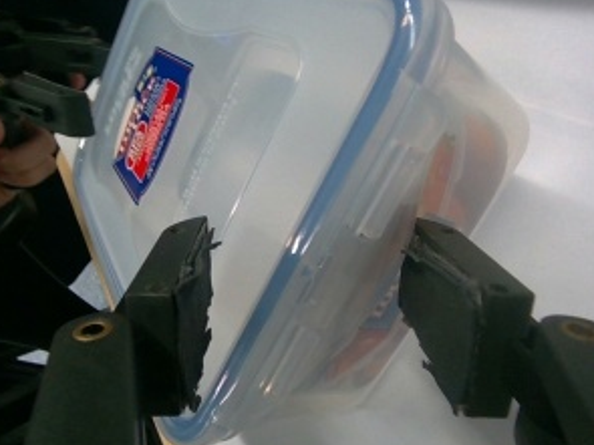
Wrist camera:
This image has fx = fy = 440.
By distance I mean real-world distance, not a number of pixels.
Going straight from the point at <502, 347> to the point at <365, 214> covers 32 mm.
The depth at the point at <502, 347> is 72 mm.
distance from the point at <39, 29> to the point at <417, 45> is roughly 290 mm
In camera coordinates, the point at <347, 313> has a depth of 98 mm.
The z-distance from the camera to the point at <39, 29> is 274 mm.
